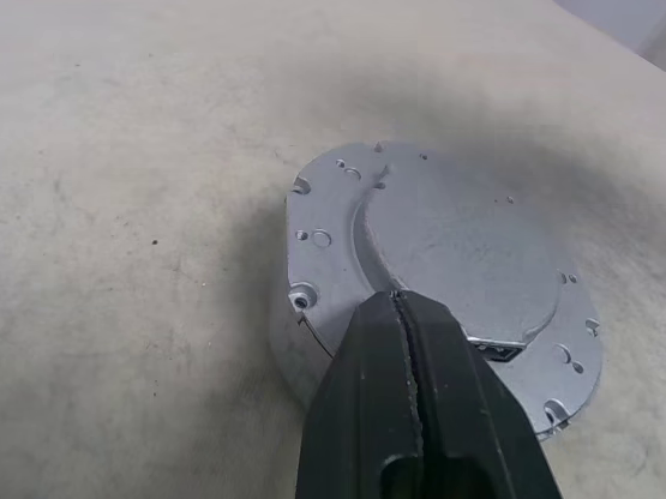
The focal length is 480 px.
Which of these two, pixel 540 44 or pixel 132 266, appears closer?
pixel 132 266

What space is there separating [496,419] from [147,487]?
0.074m

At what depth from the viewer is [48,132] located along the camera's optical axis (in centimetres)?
15.7

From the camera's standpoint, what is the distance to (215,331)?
126 millimetres

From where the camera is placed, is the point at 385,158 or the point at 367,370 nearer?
the point at 367,370

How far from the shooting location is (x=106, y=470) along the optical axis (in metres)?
0.096

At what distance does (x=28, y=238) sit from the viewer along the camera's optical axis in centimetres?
12.8

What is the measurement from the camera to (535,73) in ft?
1.095

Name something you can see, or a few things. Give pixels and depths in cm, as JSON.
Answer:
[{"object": "lid", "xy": [460, 245], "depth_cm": 12.1}]

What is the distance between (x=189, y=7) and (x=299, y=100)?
0.086 meters

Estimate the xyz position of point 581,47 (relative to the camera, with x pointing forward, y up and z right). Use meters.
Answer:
(0.412, 0.177, 0.217)

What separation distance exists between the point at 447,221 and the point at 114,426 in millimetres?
94

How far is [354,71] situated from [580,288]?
0.171 meters

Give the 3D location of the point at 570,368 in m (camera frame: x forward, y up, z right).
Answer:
(0.111, -0.029, 0.057)

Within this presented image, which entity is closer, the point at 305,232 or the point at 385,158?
the point at 305,232

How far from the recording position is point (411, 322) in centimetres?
8.0

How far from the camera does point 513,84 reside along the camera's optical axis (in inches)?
12.12

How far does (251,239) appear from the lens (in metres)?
0.152
